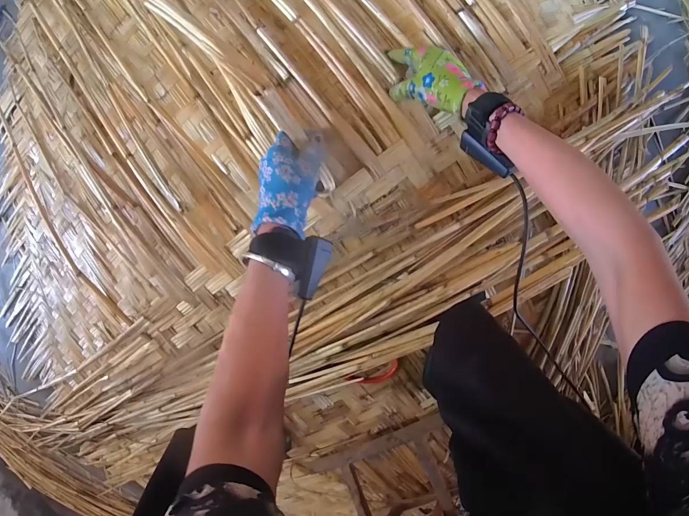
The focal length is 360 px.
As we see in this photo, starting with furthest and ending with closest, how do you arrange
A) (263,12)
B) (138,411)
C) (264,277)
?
1. (138,411)
2. (263,12)
3. (264,277)

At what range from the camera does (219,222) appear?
1.629 ft

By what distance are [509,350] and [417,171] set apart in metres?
0.256

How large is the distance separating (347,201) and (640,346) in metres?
0.375

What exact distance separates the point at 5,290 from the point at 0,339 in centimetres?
23.7

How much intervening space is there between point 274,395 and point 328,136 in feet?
1.030

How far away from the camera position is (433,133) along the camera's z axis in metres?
0.437

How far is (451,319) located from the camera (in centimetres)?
41.4

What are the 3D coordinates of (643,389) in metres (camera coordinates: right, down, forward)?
(0.174, 0.075, 0.140)

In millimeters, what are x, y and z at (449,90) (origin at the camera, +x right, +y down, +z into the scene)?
(111, -171, 329)

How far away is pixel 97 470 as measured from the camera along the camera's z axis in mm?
788

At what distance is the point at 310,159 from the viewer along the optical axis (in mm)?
364

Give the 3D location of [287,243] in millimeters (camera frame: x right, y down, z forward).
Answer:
(-56, -14, 347)

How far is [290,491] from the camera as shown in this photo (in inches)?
28.31

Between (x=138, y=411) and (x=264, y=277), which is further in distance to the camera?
(x=138, y=411)

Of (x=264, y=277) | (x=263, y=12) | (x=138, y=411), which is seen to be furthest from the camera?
(x=138, y=411)

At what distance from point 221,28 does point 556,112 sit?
1.626ft

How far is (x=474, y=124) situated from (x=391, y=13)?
0.726 ft

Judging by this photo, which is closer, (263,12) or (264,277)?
(264,277)

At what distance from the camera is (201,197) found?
48.5cm

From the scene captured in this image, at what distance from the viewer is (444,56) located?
0.341m

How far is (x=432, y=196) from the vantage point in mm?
460

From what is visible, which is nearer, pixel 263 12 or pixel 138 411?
pixel 263 12
